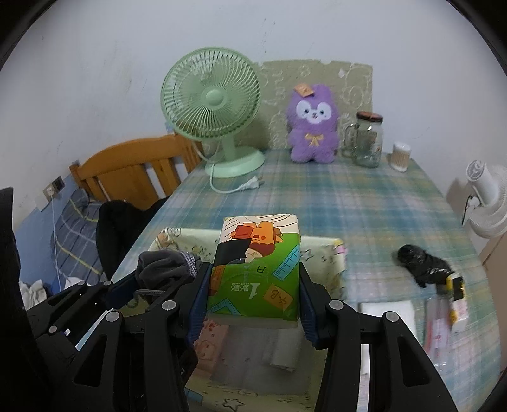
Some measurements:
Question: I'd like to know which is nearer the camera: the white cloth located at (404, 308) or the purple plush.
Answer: The white cloth

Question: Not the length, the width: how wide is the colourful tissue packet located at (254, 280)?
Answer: Around 49 mm

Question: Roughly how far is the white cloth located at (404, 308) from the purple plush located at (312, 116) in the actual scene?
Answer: Around 448 mm

